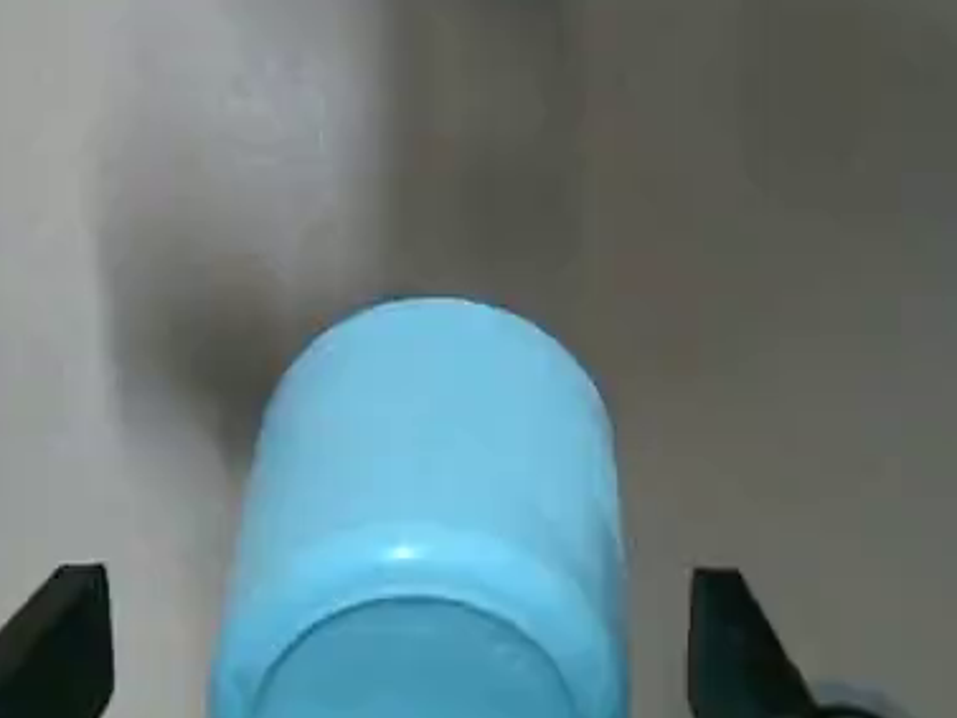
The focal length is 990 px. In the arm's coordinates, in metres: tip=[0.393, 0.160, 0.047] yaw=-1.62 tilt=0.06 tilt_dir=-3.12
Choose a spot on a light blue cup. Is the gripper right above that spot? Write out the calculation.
Light blue cup: pixel (425, 597)
Spot straight below the gripper: (406, 587)
Gap right in the picture ≈ 0.004 m
Gap up in the picture ≈ 0.016 m
Picture right, in the arm's axes = (cos(yaw), sin(yaw)) = (cos(-1.62), sin(-1.62)) = (-0.049, -0.999)
Picture up, in the arm's axes = (-sin(yaw), cos(yaw)) = (0.999, -0.049)
Move = gap right * picture right + gap up * picture up = 0.004 * (-0.049, -0.999) + 0.016 * (0.999, -0.049) = (0.016, -0.005) m
Target = tip + move = (0.393, 0.160) + (0.016, -0.005) = (0.409, 0.155) m
Distance to move = sqrt(0.016^2 + (-0.005)^2) = 0.017 m
Lined up (within 0.02 m)? 0.017 < 0.02, so yes
